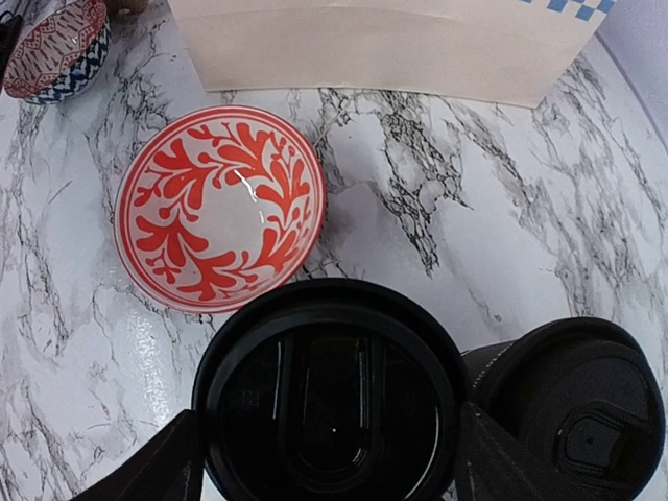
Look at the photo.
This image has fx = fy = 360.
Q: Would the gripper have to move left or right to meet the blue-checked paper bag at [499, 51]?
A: Right
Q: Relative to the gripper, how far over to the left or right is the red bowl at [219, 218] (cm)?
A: Left: 6.7 centimetres
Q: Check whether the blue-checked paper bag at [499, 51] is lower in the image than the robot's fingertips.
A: No
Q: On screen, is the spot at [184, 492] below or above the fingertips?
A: Below
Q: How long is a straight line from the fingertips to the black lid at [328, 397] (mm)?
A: 10 millimetres
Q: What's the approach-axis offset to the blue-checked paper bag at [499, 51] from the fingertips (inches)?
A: 7.1 inches
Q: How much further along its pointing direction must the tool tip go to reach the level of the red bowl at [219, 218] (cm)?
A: 14.4 centimetres
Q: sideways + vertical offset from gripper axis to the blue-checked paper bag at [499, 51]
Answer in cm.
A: Right: 12.0 centimetres, up: 12.0 centimetres
